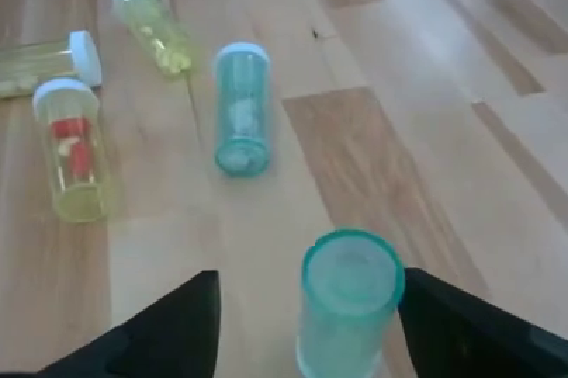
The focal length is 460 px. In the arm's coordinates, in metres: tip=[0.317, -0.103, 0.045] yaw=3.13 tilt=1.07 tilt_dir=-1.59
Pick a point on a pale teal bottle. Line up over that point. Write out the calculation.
Pale teal bottle: pixel (347, 308)
Where the gripper would land: (315, 290)
Error right in the picture ≈ 0.005 m
Error up in the picture ≈ -0.010 m
Picture right, in the arm's axes = (cos(yaw), sin(yaw)) = (cos(3.13), sin(3.13)) = (-1.000, 0.012)
Picture up, in the arm's axes = (-sin(yaw), cos(yaw)) = (-0.012, -1.000)
Move = error right × picture right + error up × picture up = 0.005 × (-1.000, 0.012) + (-0.010) × (-0.012, -1.000) = (-0.005, 0.010) m
Goal = tip + move = (0.317, -0.103) + (-0.005, 0.010) = (0.312, -0.093) m
Distance to move = √((-0.005)² + 0.010²) = 0.011 m
Lined up to begin with (within 0.02 m)? 0.011 < 0.02, so yes
